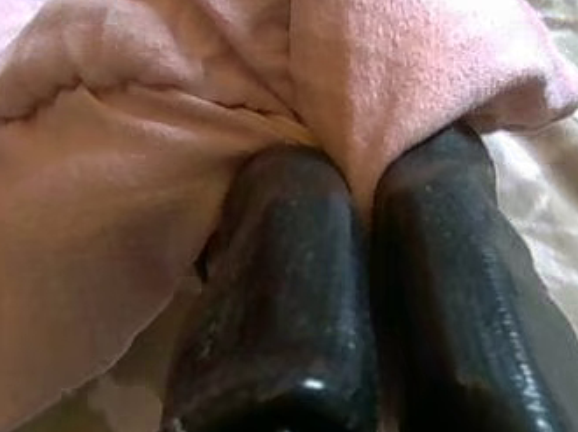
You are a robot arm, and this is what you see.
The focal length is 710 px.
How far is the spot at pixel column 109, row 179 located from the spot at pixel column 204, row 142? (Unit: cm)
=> That's roughly 1.6 centimeters.
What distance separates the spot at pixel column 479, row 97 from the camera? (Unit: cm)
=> The camera is 8.0 centimeters from the spot at pixel column 479, row 97.
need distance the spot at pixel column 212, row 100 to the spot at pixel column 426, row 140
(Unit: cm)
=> Somewhere around 3.1 centimeters.
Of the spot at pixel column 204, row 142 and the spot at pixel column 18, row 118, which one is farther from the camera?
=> The spot at pixel column 18, row 118 is further away.
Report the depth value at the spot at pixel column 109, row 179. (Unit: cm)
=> Approximately 9.9 centimeters.
